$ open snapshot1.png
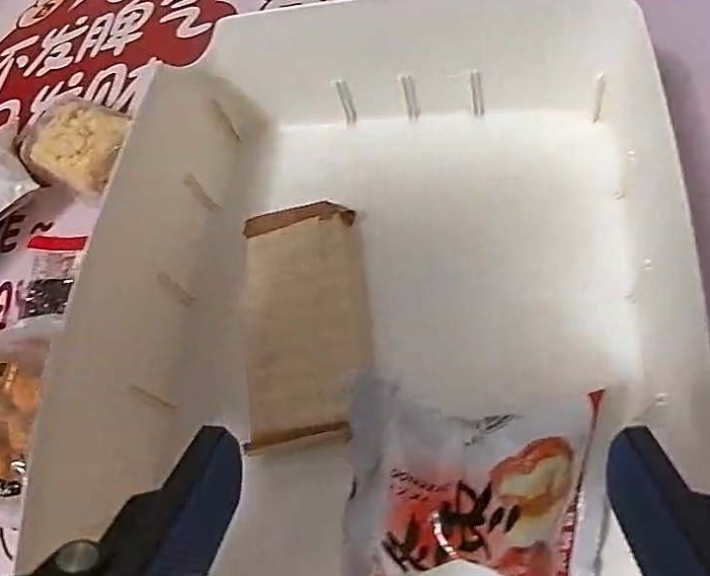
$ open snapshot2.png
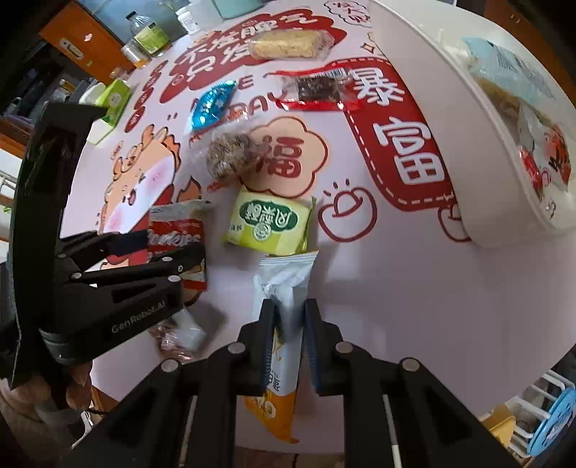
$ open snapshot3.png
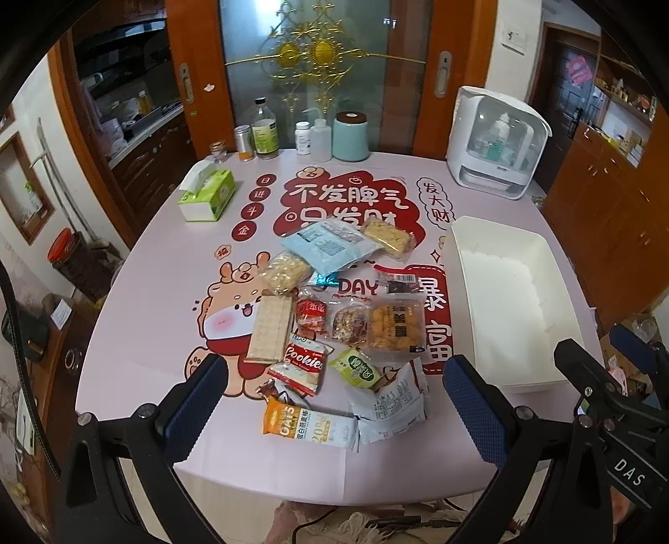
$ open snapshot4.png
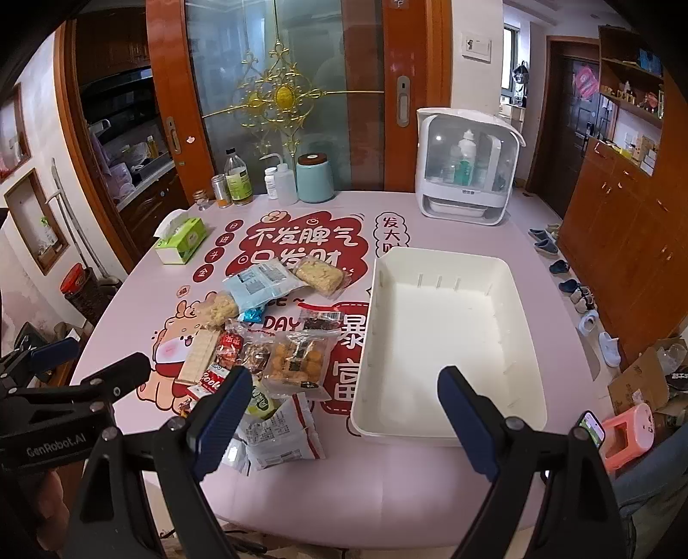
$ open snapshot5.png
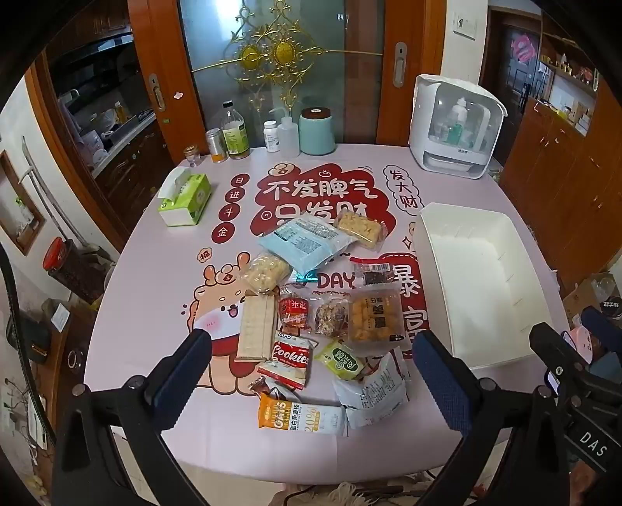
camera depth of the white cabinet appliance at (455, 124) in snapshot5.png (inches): 19.9
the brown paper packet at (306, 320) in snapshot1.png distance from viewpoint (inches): 11.3
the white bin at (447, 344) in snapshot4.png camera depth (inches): 16.0
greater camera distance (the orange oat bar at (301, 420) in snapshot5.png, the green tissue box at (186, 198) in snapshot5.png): green tissue box
